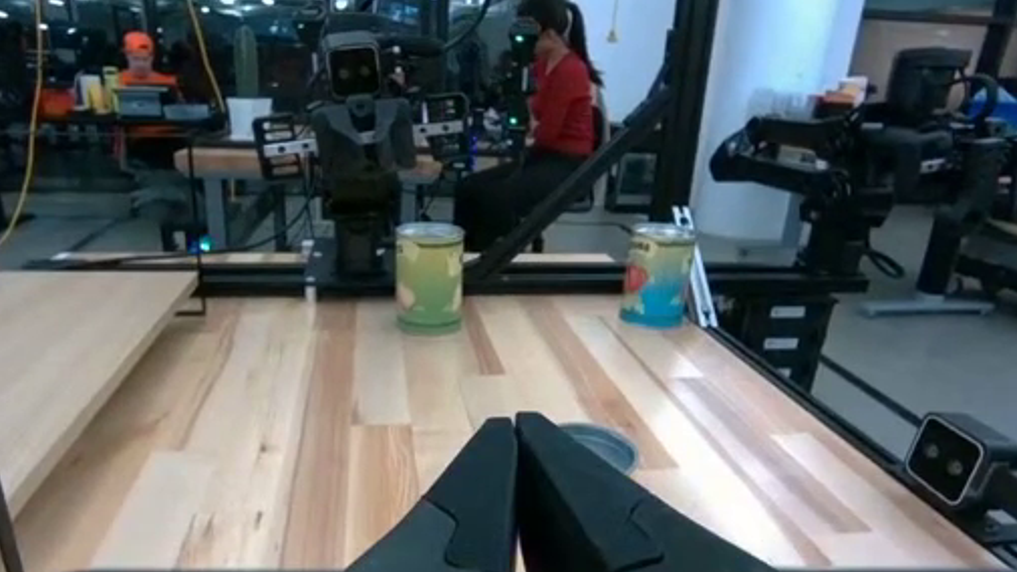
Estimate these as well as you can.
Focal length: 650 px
Q: Hey, how wide's the green-and-orange can at [429, 242]? Report lengths in centimeters. A rough figure will do.
A: 6 centimetres.
Q: Roughly how long would you say the green-and-orange can at [429, 242] is? Report lengths in centimeters. A rough figure will do.
A: 11 centimetres.
